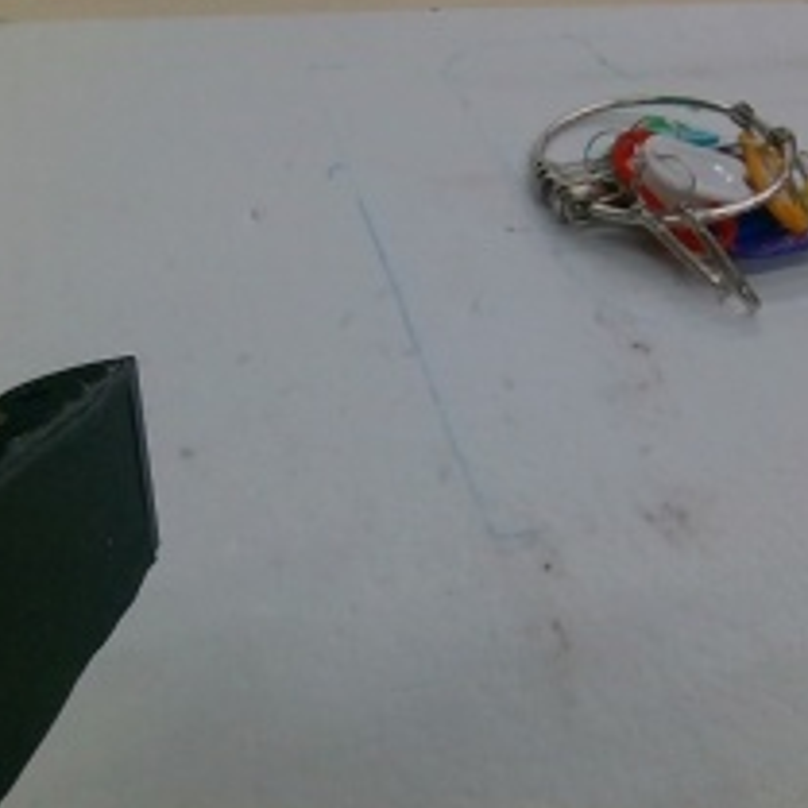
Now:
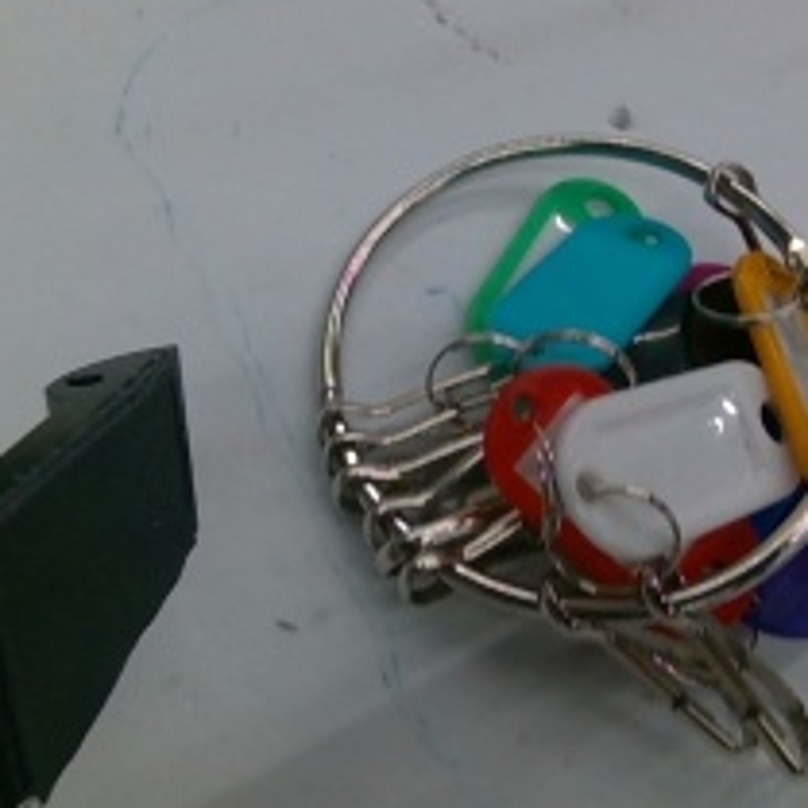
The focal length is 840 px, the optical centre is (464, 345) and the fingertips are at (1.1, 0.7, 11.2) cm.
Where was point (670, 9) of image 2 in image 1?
[727, 71]
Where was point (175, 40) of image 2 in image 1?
[471, 51]
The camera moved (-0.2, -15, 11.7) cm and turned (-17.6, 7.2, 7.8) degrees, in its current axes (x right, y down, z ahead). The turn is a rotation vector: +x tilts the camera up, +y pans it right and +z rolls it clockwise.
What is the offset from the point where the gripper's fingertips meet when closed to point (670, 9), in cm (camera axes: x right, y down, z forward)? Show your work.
In image 1: (727, 71)
Lens distortion: small
Without the rotation = (727, 71) rotated by (17.6, -7.2, -7.8) degrees = (586, -276)
Disparity in y = -276 − 9 = -285 px
Pixels from centre = -276 − 345 = -621 px
Depth = (focal length × move down − pixels from centre × move ahead) ÷ disparity = (840 × (-15) − (-621) × 11.7) ÷ (-285) = (-12600 − (-7265.7)) ÷ (-285) = -5334.3 ÷ (-285) = 18.7 cm
Right of the camera = (x − centre x) × depth ÷ focal length = (670 − 464) × 18.7 ÷ 840 = 4.6 cm
Down from the camera = (y − centre y) × depth ÷ focal length = (9 − 345) × 18.7 ÷ 840 = -7.5 cm
From the fingertips = (right, down, depth) − fingertips = (4.6, -7.5, 18.7) − (1.1, 0.7, 11.2) = (3.5, -8.2, 7.5) cm
Would the fingertips close on that exact spot? no
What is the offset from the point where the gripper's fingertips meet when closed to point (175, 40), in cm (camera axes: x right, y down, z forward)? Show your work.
In image 1: (471, 51)
Lens distortion: small
Without the rotation = (471, 51) rotated by (17.6, -7.2, -7.8) degrees = (288, -280)
Disparity in y = -280 − 40 = -320 px
Pixels from centre = -280 − 345 = -625 px
Depth = (focal length × move down − pixels from centre × move ahead) ÷ disparity = (840 × (-15) − (-625) × 11.7) ÷ (-320) = (-12600 − (-7312.5)) ÷ (-320) = -5287.5 ÷ (-320) = 16.5 cm
Right of the camera = (x − centre x) × depth ÷ focal length = (175 − 464) × 16.5 ÷ 840 = -5.7 cm
Down from the camera = (y − centre y) × depth ÷ focal length = (40 − 345) × 16.5 ÷ 840 = -6.0 cm
From the fingertips = (right, down, depth) − fingertips = (-5.7, -6.0, 16.5) − (1.1, 0.7, 11.2) = (-6.8, -6.7, 5.3) cm
Would the fingertips close on that exact spot? no
